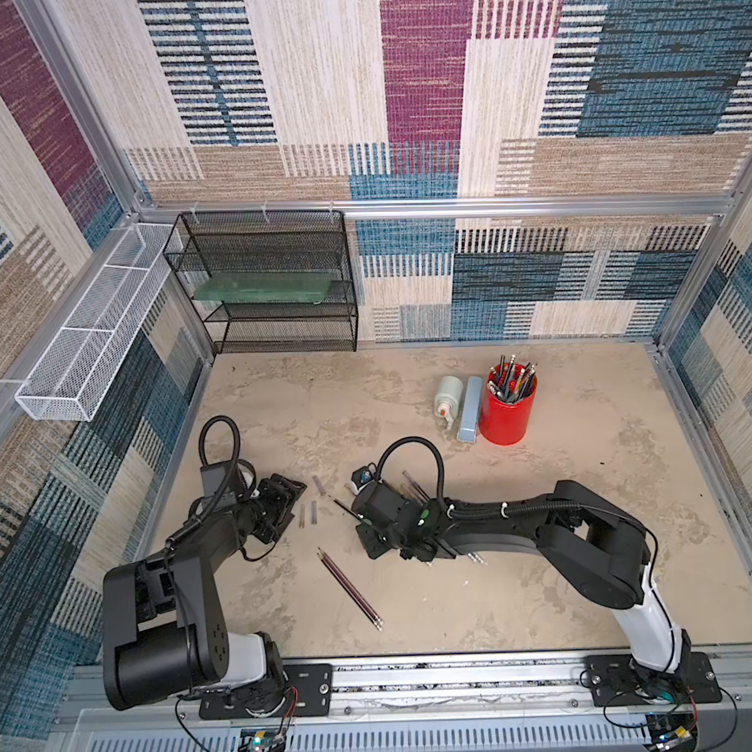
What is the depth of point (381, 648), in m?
0.791
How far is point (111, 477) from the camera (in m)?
0.877
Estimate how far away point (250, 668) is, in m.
0.607
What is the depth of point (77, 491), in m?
0.790
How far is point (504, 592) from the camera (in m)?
0.842
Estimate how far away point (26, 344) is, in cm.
69.4
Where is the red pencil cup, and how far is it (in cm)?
(502, 426), 104.0 cm
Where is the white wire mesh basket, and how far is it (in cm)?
(69, 381), 71.3 cm
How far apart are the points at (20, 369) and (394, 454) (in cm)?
55.4
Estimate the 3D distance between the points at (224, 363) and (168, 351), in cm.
13.3
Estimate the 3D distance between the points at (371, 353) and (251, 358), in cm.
30.5
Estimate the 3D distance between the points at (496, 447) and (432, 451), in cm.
30.7
